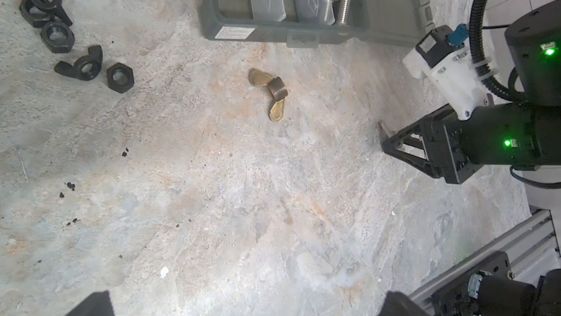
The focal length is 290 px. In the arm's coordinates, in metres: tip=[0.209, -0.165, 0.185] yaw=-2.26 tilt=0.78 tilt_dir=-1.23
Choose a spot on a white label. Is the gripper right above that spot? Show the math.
White label: at (234, 33)
Going straight down, the gripper lands at: (151, 238)
Offset right in the picture: about 0.067 m
Offset up in the picture: about 0.185 m
Picture right, in the arm's axes = (cos(yaw), sin(yaw)) = (cos(-2.26), sin(-2.26)) = (-0.636, -0.772)
Picture up, in the arm's axes = (-sin(yaw), cos(yaw)) = (0.772, -0.636)
Move = offset right * picture right + offset up * picture up = 0.067 * (-0.636, -0.772) + 0.185 * (0.772, -0.636) = (0.100, -0.169) m
Target = tip + move = (0.209, -0.165) + (0.100, -0.169) = (0.309, -0.334) m
Length of the move = sqrt(0.100^2 + (-0.169)^2) = 0.196 m
Lined up (within 0.02 m)? 0.196 >= 0.02, so no
